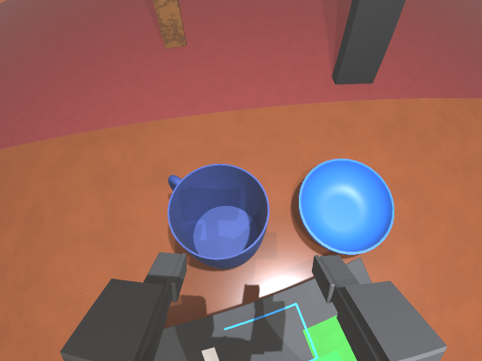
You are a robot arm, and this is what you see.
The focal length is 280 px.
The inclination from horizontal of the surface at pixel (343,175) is 47 deg.
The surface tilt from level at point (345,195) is 2 deg.
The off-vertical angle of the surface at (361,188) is 50 deg.
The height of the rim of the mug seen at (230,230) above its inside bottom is 10.0 cm.
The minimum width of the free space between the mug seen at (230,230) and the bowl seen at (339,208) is 4.5 cm.
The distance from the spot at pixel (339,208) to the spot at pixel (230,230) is 15.1 cm.
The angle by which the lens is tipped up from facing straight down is 26 deg.
